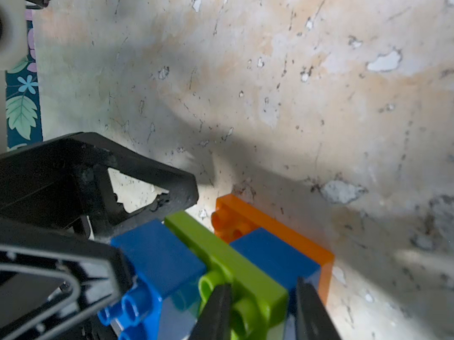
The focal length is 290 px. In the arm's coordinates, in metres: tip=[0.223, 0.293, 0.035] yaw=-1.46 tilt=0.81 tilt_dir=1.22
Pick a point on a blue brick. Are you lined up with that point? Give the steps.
Blue brick: pixel (156, 310)
Going straight down, the gripper lands at: (307, 263)
Offset right in the image: about -0.015 m
Offset up in the image: about 0.004 m
Image right, in the arm's axes = (cos(yaw), sin(yaw)) = (cos(-1.46), sin(-1.46)) = (0.111, -0.994)
Image up, in the arm's axes = (-sin(yaw), cos(yaw)) = (0.994, 0.111)
Move = offset right * image right + offset up * image up = -0.015 * (0.111, -0.994) + 0.004 * (0.994, 0.111) = (0.002, 0.015) m
Goal = tip + move = (0.223, 0.293) + (0.002, 0.015) = (0.225, 0.308) m
Distance to move = sqrt(0.002^2 + 0.015^2) = 0.015 m
Lined up (within 0.02 m)? 0.015 < 0.02, so yes
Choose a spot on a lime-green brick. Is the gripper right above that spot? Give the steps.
Lime-green brick: pixel (258, 295)
Going straight down, the gripper lands at: (307, 263)
Offset right in the image: about 0.007 m, ignoring height (the point only appears left of the landing spot because of the viewpoint)
Offset up in the image: about 0.008 m, ignoring height (the point only appears below the landing spot because of the viewpoint)
Image right, in the arm's axes = (cos(yaw), sin(yaw)) = (cos(-1.46), sin(-1.46)) = (0.111, -0.994)
Image up, in the arm's axes = (-sin(yaw), cos(yaw)) = (0.994, 0.111)
Move = offset right * image right + offset up * image up = 0.007 * (0.111, -0.994) + 0.008 * (0.994, 0.111) = (0.009, -0.006) m
Goal = tip + move = (0.223, 0.293) + (0.009, -0.006) = (0.232, 0.287) m
Distance to move = sqrt(0.009^2 + (-0.006)^2) = 0.011 m
Lined up (within 0.02 m)? 0.011 < 0.02, so yes
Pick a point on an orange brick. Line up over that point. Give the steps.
Orange brick: pixel (236, 217)
Going straight down, the gripper lands at: (307, 263)
Offset right in the image: about -0.031 m
Offset up in the image: about 0.012 m
Image right, in the arm's axes = (cos(yaw), sin(yaw)) = (cos(-1.46), sin(-1.46)) = (0.111, -0.994)
Image up, in the arm's axes = (-sin(yaw), cos(yaw)) = (0.994, 0.111)
Move = offset right * image right + offset up * image up = -0.031 * (0.111, -0.994) + 0.012 * (0.994, 0.111) = (0.008, 0.032) m
Goal = tip + move = (0.223, 0.293) + (0.008, 0.032) = (0.231, 0.325) m
Distance to move = sqrt(0.008^2 + 0.032^2) = 0.033 m
Lined up before moving (within 0.02 m)? 0.033 >= 0.02, so no
